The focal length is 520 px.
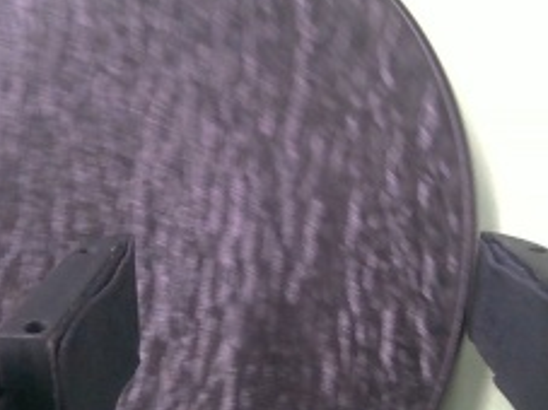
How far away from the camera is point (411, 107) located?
142mm

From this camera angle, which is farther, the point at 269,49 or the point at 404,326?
the point at 269,49

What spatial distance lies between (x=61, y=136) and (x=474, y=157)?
12.7 cm

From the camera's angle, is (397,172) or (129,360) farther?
(397,172)

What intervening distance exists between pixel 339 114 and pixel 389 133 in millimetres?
15

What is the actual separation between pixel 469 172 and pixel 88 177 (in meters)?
0.113

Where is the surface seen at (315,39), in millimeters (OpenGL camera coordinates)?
(12, 47, -154)

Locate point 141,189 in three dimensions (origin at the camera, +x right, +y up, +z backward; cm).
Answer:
(-4.1, 0.5, -16.0)

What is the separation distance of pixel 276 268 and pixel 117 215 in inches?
2.14

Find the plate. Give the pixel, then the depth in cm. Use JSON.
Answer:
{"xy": [162, 191], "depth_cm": 15.7}

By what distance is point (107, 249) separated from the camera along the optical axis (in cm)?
9.4

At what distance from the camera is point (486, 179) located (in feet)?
0.452

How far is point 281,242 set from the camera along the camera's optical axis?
0.141 metres

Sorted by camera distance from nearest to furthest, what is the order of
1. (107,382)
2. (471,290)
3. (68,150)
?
(107,382) < (471,290) < (68,150)

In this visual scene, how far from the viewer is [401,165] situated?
138 millimetres

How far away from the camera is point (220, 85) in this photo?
0.159 m

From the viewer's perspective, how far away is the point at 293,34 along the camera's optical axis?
15.6 centimetres

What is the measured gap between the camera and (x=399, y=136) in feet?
0.461
